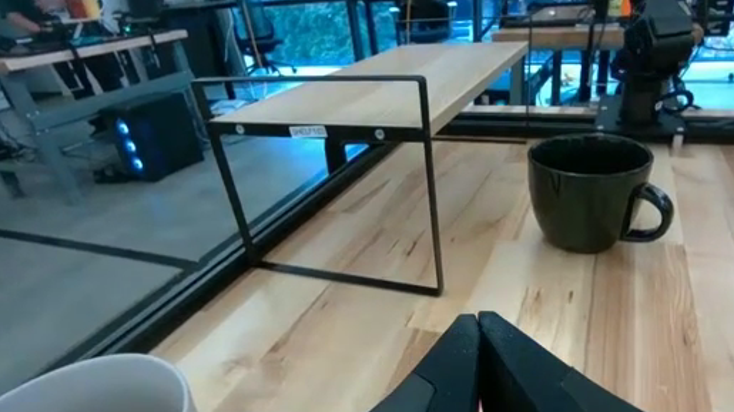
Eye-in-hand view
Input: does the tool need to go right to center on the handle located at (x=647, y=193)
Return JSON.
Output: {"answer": true}
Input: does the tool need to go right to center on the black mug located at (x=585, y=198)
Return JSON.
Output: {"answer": true}
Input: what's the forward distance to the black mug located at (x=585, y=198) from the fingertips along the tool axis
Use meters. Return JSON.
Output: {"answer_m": 0.290}
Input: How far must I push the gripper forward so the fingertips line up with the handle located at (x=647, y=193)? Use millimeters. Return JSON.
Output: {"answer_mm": 295}
